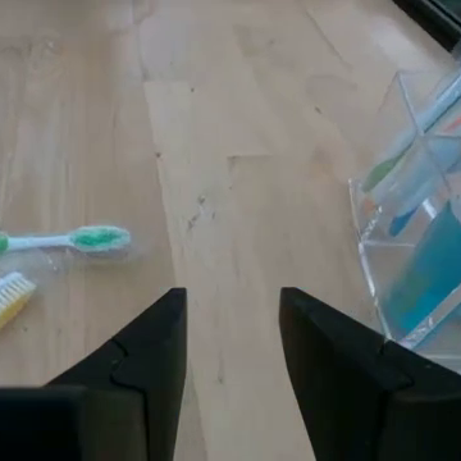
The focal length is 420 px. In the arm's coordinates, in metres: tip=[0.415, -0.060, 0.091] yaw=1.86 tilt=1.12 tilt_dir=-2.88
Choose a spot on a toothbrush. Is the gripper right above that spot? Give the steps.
Toothbrush: at (101, 241)
Where the gripper would land: (209, 421)
Gap right in the picture ≈ -0.055 m
Gap up in the picture ≈ 0.084 m
Picture right, in the arm's axes = (cos(yaw), sin(yaw)) = (cos(1.86), sin(1.86)) = (-0.285, 0.958)
Picture up, in the arm's axes = (-sin(yaw), cos(yaw)) = (-0.958, -0.285)
Move = gap right × picture right + gap up × picture up = -0.055 × (-0.285, 0.958) + 0.084 × (-0.958, -0.285) = (-0.065, -0.077) m
Target = tip + move = (0.415, -0.060) + (-0.065, -0.077) = (0.350, -0.137) m
Length of the move = √((-0.065)² + (-0.077)²) = 0.101 m
Lined up (within 0.02 m)? 0.101 ≥ 0.02, so no
